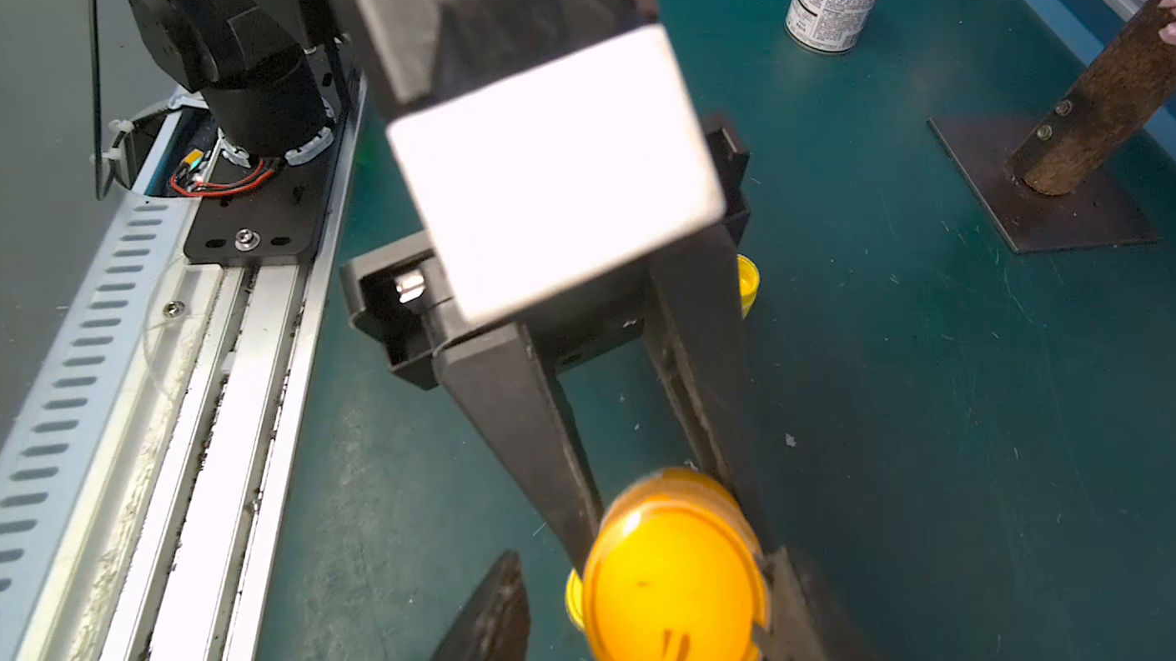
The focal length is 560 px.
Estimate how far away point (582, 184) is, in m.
0.07
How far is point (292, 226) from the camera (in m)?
0.35
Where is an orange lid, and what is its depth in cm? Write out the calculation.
Location: (672, 623)
Opposite edges: (590, 646), (759, 546)
Span in pixels = sqrt((759 - 590)**2 + (646 - 546)**2) = 196 px
True span ~ 3.5 cm
Depth = focal length * true span / span in pixels = 560 * 3.5 / 196 = 10.0 cm
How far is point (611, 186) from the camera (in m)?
0.07
